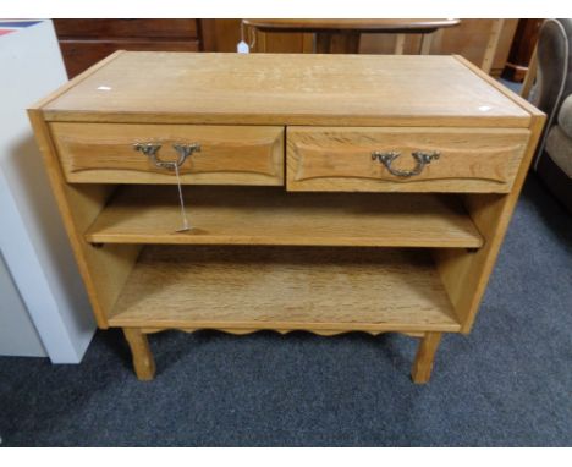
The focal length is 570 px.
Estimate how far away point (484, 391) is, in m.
1.282
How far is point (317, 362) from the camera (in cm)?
134.6
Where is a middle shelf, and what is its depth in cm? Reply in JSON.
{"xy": [284, 218], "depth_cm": 110.9}
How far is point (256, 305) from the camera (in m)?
1.186
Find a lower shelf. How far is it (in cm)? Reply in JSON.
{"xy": [285, 290], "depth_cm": 121.9}
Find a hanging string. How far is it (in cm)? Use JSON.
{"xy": [182, 203], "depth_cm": 109.9}
